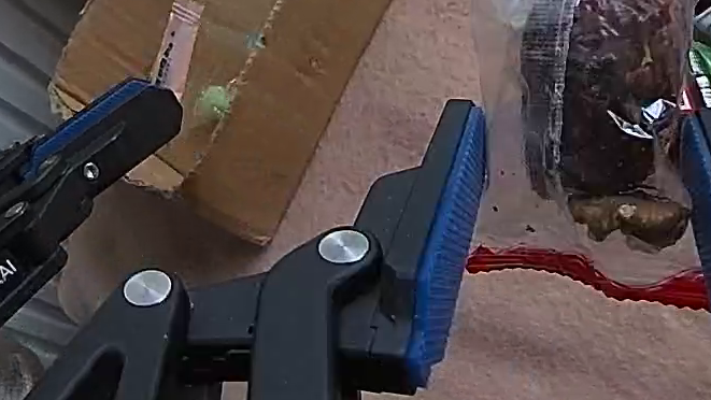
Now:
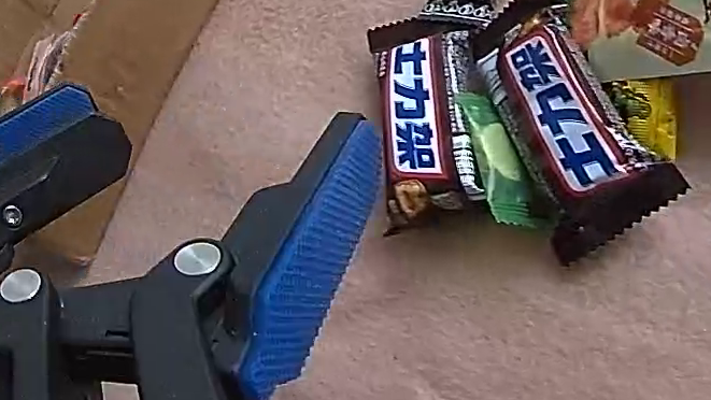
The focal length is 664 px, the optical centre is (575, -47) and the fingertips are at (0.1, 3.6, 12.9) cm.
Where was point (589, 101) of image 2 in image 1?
out of view
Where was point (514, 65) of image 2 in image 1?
out of view
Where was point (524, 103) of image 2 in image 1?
out of view
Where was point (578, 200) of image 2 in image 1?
out of view
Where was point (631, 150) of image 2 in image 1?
out of view
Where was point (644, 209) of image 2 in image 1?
out of view
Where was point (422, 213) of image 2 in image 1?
[670, 148]
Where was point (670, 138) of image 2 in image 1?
out of view
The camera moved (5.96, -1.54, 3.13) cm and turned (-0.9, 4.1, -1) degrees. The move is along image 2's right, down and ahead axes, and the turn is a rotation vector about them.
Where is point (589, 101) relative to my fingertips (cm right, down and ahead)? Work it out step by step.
In image 1: out of view, so can't triangulate
Estimated depth ≈ 17.9 cm
Right of the camera = (x − centre x) × depth ÷ focal length = (589 − 575) × 17.9 ÷ 664 = 0.4 cm
Down from the camera = (y − centre y) × depth ÷ focal length = (101 − (-47)) × 17.9 ÷ 664 = 4.0 cm
Offset = (right, down, depth) − fingertips = (0.4, 4.0, 17.9) − (0.1, 3.6, 12.9) = (0.3, 0.4, 5.0) cm
If I closed now, would that point be between the fingertips? no
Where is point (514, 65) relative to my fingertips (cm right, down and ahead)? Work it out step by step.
In image 1: out of view, so can't triangulate
Estimated depth ≈ 19.9 cm
Right of the camera = (x − centre x) × depth ÷ focal length = (514 − 575) × 19.9 ÷ 664 = -1.8 cm
Down from the camera = (y − centre y) × depth ÷ focal length = (65 − (-47)) × 19.9 ÷ 664 = 3.4 cm
Offset = (right, down, depth) − fingertips = (-1.8, 3.4, 19.9) − (0.1, 3.6, 12.9) = (-1.9, -0.2, 7.0) cm
If I closed now, would that point be between the fingertips? no
